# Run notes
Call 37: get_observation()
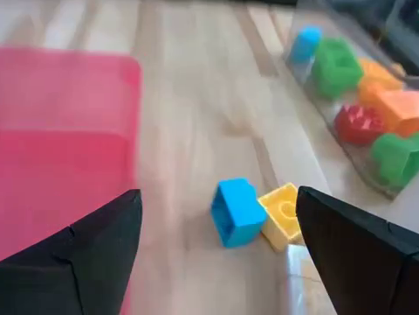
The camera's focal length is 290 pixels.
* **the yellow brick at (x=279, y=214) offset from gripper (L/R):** 42 millimeters to the right
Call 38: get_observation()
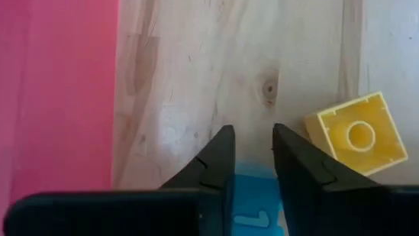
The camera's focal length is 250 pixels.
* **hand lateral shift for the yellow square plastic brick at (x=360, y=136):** 45 millimeters to the right
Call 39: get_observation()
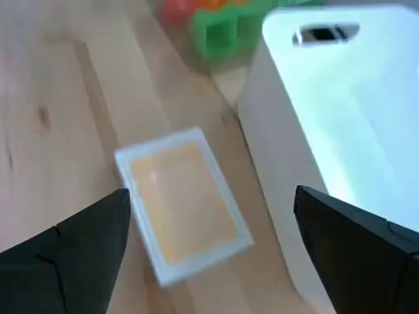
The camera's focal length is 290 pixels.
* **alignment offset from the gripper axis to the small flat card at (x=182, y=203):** 17 millimeters to the left, then 43 millimeters down
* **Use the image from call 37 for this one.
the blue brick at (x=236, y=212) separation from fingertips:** 64 millimeters
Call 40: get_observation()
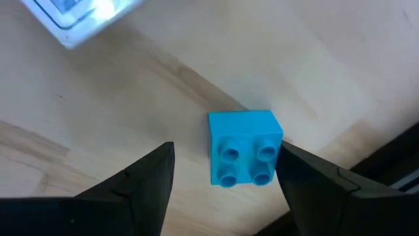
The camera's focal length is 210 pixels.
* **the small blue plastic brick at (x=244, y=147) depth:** 101 millimeters
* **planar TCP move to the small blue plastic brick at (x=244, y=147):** 6 millimeters to the right, then 7 millimeters up
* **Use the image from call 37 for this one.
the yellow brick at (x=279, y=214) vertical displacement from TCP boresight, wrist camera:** 45 millimeters down
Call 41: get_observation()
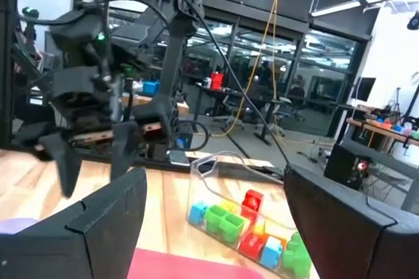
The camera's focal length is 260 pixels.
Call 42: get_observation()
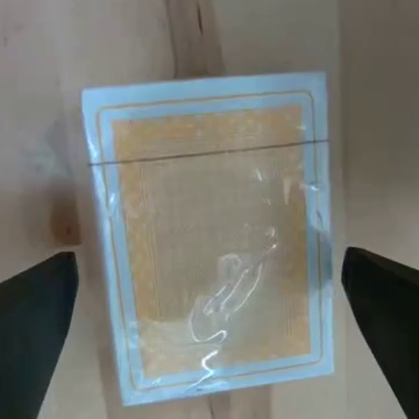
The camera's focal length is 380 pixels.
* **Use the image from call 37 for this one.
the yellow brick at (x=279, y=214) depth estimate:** 184 millimeters
